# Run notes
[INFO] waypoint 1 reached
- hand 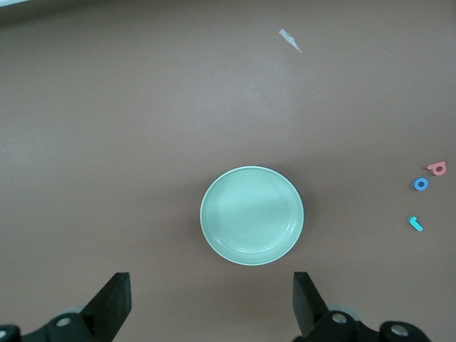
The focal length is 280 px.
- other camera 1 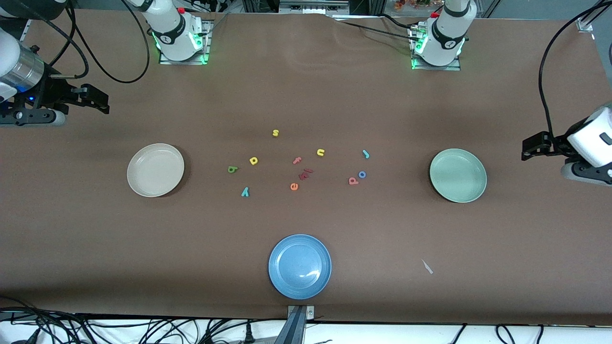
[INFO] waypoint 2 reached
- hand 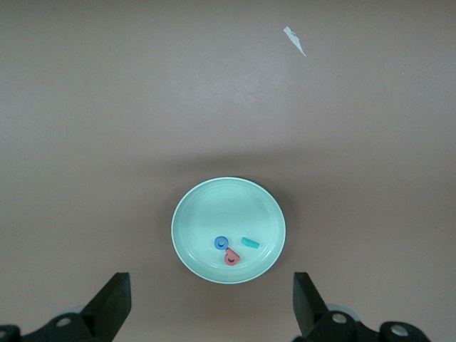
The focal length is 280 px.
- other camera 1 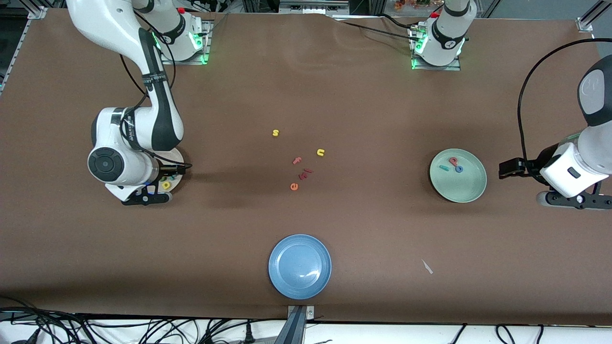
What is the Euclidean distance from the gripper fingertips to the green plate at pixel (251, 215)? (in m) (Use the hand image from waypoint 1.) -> Roughly 0.388 m.
